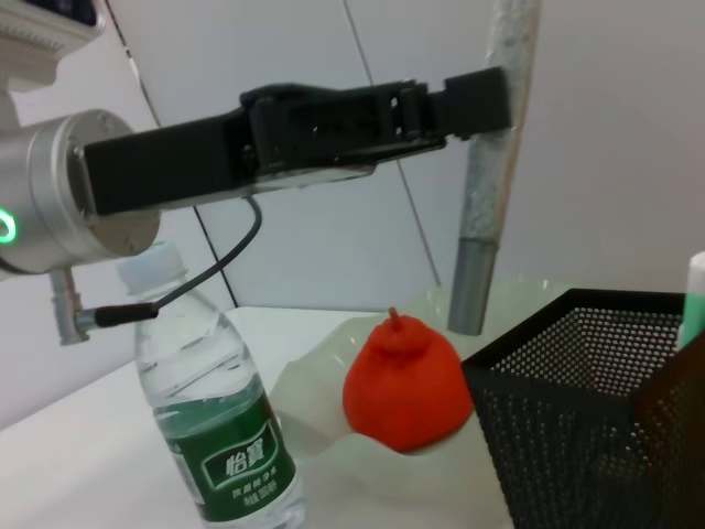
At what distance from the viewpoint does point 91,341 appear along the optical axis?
2.707 ft

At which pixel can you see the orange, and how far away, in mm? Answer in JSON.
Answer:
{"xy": [402, 380], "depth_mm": 413}

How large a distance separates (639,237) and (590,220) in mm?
35

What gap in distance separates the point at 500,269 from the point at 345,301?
0.753 ft

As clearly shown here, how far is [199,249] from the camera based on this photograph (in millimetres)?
909

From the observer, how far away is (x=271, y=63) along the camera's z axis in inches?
26.02

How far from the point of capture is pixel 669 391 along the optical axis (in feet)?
0.680

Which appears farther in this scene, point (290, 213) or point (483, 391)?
point (290, 213)

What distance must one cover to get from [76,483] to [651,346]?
0.465 metres

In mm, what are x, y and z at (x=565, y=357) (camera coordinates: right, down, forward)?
(87, 39, 284)

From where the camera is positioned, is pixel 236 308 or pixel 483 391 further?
pixel 236 308

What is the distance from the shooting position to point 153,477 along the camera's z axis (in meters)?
0.507

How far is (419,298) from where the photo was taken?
0.524 m

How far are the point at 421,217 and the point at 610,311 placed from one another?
1.099 feet

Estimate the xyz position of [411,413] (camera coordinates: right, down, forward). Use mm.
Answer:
(31, 89, 404)

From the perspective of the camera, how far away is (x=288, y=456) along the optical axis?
379 mm

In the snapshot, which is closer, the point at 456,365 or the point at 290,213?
the point at 456,365

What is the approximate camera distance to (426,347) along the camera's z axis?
16.87 inches
